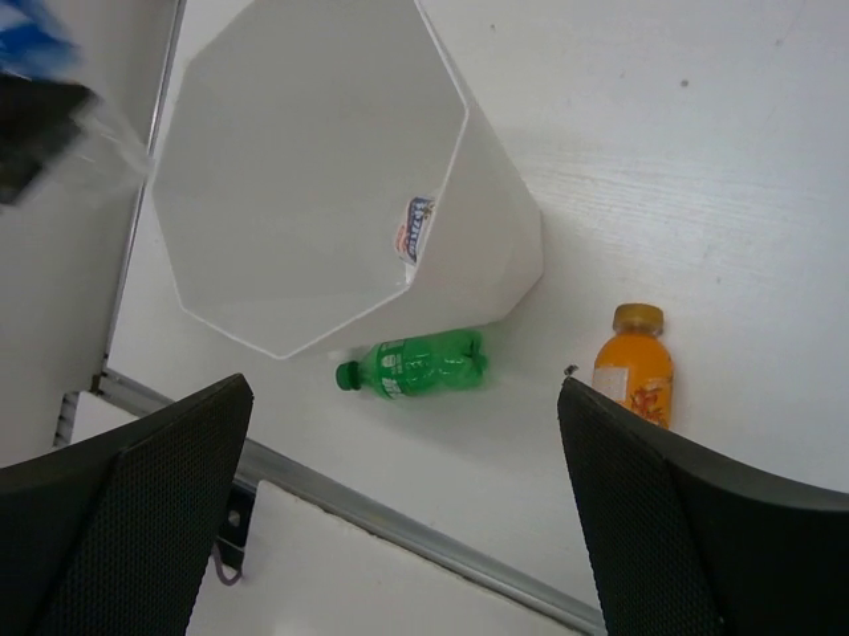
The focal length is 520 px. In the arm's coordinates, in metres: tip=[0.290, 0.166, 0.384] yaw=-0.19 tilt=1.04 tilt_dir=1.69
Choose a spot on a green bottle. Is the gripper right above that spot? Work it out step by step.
Green bottle: at (414, 365)
Where the gripper would land: (600, 374)
Error right in the image: about -0.165 m
Error up in the image: about 0.007 m
Image right, in the arm's axes = (cos(yaw), sin(yaw)) = (cos(-0.19), sin(-0.19)) = (0.982, -0.189)
Image up, in the arm's axes = (-sin(yaw), cos(yaw)) = (0.189, 0.982)
Move = error right * image right + error up * image up = -0.165 * (0.982, -0.189) + 0.007 * (0.189, 0.982) = (-0.161, 0.038) m
Target = tip + move = (0.290, 0.166) + (-0.161, 0.038) = (0.129, 0.204) m
Distance to move = sqrt((-0.161)^2 + 0.038^2) = 0.165 m
Lined up (within 0.02 m)? 0.165 >= 0.02, so no
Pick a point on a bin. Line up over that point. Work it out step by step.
Bin: at (319, 172)
Where the gripper would land: (600, 374)
Error right in the image: about -0.190 m
Error up in the image: about 0.160 m
Image right, in the arm's axes = (cos(yaw), sin(yaw)) = (cos(-0.19), sin(-0.19)) = (0.982, -0.189)
Image up, in the arm's axes = (-sin(yaw), cos(yaw)) = (0.189, 0.982)
Move = error right * image right + error up * image up = -0.190 * (0.982, -0.189) + 0.160 * (0.189, 0.982) = (-0.156, 0.193) m
Target = tip + move = (0.290, 0.166) + (-0.156, 0.193) = (0.134, 0.359) m
Distance to move = sqrt((-0.156)^2 + 0.193^2) = 0.248 m
Lined up to begin with (within 0.02 m)? 0.248 >= 0.02, so no
